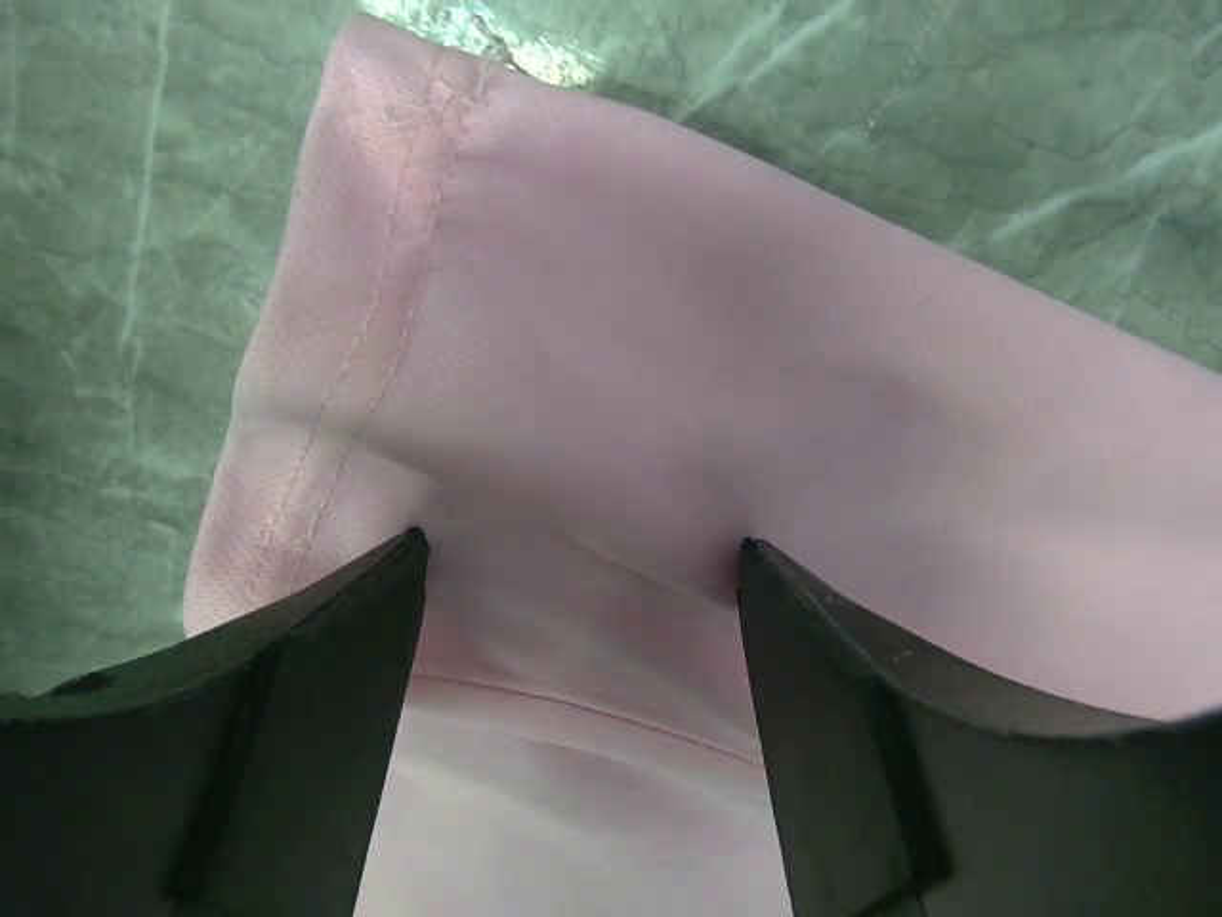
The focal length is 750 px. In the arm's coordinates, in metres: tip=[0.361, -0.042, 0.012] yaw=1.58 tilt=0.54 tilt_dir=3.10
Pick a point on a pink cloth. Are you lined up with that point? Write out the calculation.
Pink cloth: at (566, 339)
Where the gripper would land: (578, 552)
Gap right in the picture ≈ -0.002 m
Gap up in the picture ≈ 0.043 m
Picture right, in the arm's axes = (cos(yaw), sin(yaw)) = (cos(1.58), sin(1.58)) = (-0.009, 1.000)
Picture up, in the arm's axes = (-sin(yaw), cos(yaw)) = (-1.000, -0.009)
Move = gap right × picture right + gap up × picture up = -0.002 × (-0.009, 1.000) + 0.043 × (-1.000, -0.009) = (-0.043, -0.002) m
New position = tip + move = (0.361, -0.042) + (-0.043, -0.002) = (0.318, -0.044) m
Length of the move = √((-0.043)² + (-0.002)²) = 0.043 m
Lined up (within 0.02 m)? 0.043 ≥ 0.02, so no
